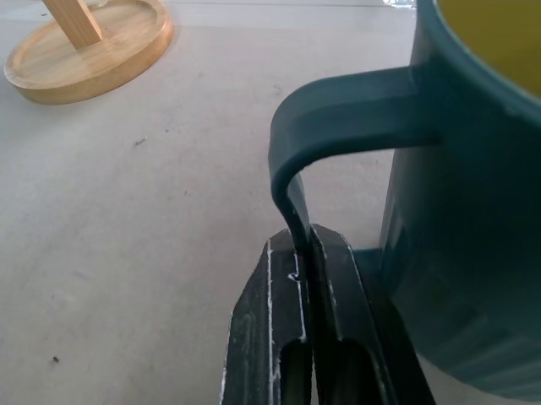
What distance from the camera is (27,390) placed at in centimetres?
12.3

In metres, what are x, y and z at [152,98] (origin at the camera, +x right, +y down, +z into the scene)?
(-0.075, -0.069, 0.218)

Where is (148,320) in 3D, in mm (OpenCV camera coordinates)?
(-46, 46, 131)

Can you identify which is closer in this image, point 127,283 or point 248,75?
point 127,283

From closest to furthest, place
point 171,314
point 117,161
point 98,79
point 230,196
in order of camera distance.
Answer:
point 171,314 → point 230,196 → point 117,161 → point 98,79

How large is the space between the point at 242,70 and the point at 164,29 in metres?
0.083

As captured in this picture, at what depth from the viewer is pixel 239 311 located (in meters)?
0.065

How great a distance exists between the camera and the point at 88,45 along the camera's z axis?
25.4 cm

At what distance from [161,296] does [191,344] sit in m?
0.025

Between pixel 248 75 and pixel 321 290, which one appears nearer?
pixel 321 290

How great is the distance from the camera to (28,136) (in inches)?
8.60

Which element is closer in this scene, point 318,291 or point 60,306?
point 318,291

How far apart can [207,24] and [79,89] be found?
109mm

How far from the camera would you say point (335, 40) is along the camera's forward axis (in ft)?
0.710

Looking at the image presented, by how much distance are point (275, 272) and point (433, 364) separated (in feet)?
0.197

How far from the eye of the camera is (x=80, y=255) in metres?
0.155

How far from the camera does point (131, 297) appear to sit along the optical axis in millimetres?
138

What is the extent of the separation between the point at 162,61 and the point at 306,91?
0.690 feet

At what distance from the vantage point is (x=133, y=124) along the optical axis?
206 millimetres

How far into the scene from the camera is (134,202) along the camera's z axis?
168 millimetres

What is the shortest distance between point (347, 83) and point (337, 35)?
0.595 feet

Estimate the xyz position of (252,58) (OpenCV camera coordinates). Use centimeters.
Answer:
(-0.9, -9.6, 22.2)

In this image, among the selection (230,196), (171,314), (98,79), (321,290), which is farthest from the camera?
(98,79)
